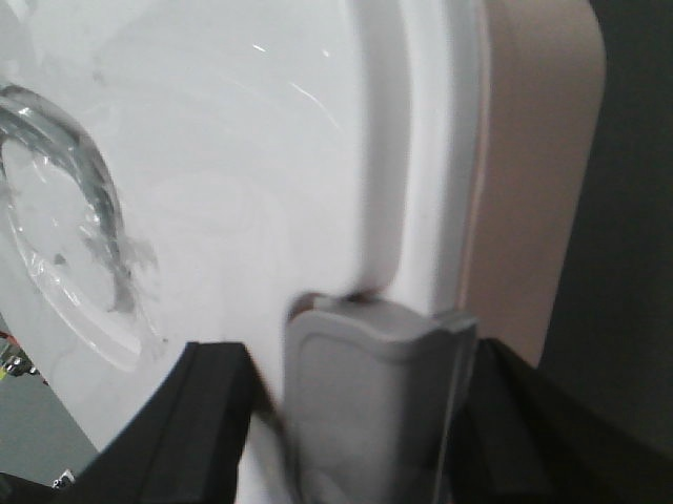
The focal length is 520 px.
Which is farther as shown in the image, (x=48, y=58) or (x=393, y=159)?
(x=48, y=58)

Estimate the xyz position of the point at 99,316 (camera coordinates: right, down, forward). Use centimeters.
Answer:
(-7.8, 2.8, 17.5)

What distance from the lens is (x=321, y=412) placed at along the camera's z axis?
0.306 feet

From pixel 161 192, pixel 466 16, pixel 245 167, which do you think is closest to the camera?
pixel 466 16

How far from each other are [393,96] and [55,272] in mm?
154

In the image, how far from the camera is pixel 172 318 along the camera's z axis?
134 mm

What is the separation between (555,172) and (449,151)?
0.03m

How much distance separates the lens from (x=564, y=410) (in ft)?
0.27

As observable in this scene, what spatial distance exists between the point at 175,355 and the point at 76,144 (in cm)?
6.2

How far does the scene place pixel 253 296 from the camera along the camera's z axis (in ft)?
0.34

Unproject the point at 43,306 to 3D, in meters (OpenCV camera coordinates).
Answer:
(-0.112, 0.028, 0.203)

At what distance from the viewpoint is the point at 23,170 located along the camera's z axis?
16.4cm

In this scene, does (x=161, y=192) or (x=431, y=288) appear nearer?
(x=431, y=288)

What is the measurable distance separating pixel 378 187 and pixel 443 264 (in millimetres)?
17

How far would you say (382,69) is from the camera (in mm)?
73

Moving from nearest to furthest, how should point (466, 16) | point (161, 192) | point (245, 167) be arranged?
point (466, 16)
point (245, 167)
point (161, 192)

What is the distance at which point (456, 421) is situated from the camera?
0.300 ft

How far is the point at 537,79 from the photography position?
0.09 meters

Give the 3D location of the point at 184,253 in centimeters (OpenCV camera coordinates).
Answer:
(-3.4, 0.4, 11.7)

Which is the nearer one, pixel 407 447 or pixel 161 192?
pixel 407 447

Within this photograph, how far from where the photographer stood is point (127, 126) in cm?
11.8

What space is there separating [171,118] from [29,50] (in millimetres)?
63

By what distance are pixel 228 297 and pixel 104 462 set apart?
4.5 centimetres
